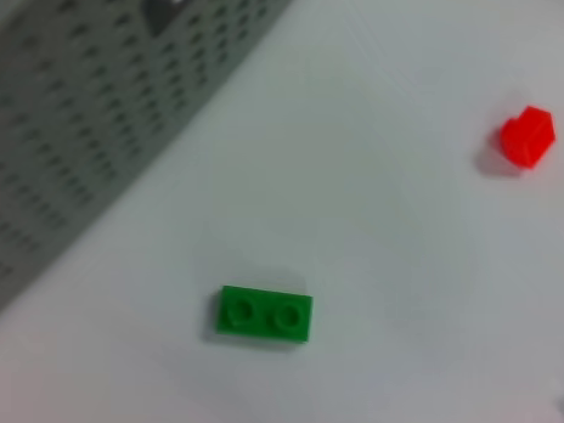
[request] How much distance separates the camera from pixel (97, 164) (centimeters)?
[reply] That's 20.6 cm.
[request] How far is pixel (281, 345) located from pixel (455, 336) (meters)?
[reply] Approximately 0.060 m.
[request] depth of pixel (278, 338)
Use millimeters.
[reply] Roughly 246 mm from the viewpoint.
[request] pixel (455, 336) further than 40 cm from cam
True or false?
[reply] false
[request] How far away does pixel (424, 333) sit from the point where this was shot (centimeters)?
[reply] Close to 25.8 cm.
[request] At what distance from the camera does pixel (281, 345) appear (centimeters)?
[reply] I'd say 25.3 cm.
